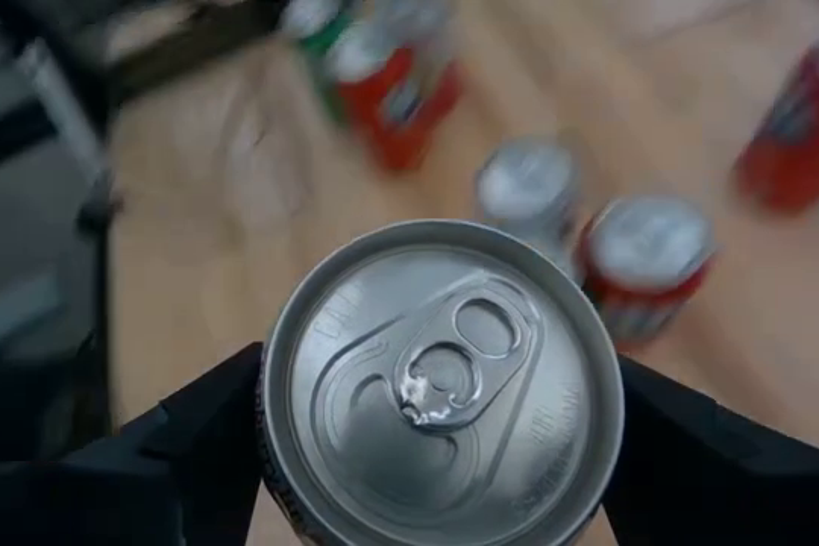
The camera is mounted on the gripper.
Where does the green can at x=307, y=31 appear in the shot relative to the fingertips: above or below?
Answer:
The green can at x=307, y=31 appears above the fingertips in the shot.
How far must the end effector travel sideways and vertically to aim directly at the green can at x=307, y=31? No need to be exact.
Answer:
6 cm to the left and 11 cm up, roughly.
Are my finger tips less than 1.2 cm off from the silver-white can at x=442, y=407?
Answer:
No
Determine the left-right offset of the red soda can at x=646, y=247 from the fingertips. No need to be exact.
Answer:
Around 13 cm to the right.
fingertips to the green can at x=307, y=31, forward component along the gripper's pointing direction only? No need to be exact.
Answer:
37 cm.
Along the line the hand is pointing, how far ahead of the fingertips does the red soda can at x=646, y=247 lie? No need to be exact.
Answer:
Approximately 14 cm.
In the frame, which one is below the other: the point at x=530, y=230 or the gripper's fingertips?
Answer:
In the frame, the gripper's fingertips are below the point at x=530, y=230.
